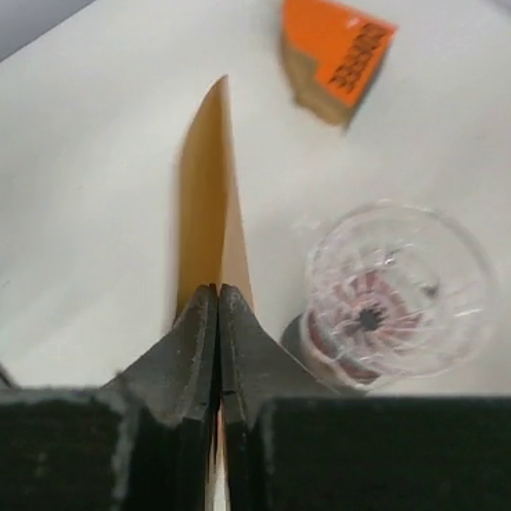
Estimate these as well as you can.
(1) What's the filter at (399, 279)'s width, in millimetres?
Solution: 106 millimetres
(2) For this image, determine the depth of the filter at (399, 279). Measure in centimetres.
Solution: 35.7 centimetres
